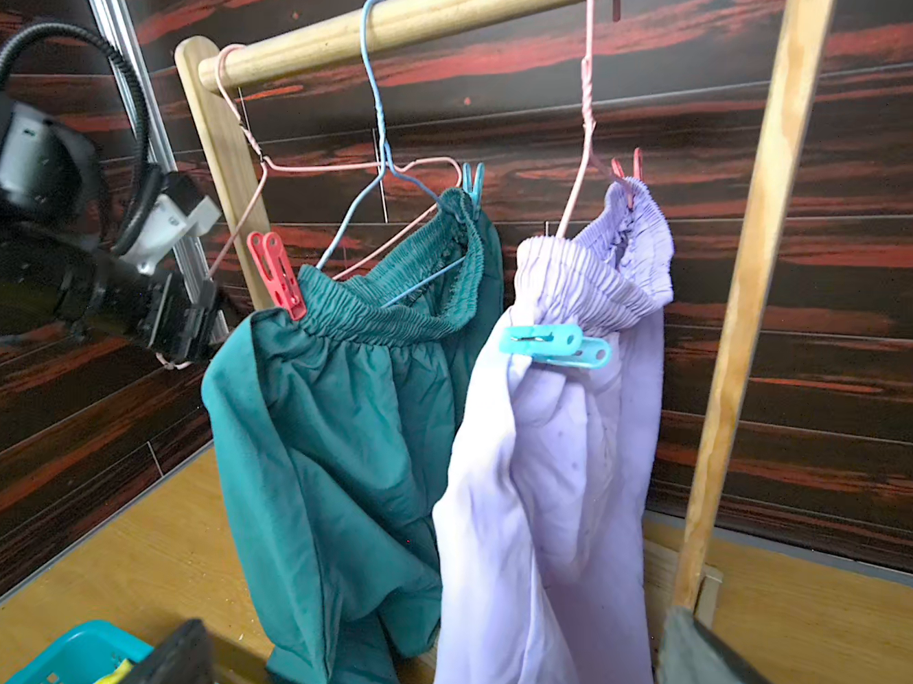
From the lens, the red clothespin at (263, 244) is about 0.289 m away.
The off-center distance of the light blue clothespin at (551, 344) from the gripper centerline is 0.054 m right.
Seen from the wrist camera, the red clothespin at (263, 244) is offset from the fingertips by 0.104 m left.
Looking down the gripper's axis, the fingertips are behind the light blue clothespin at (551, 344) by 0.124 m.
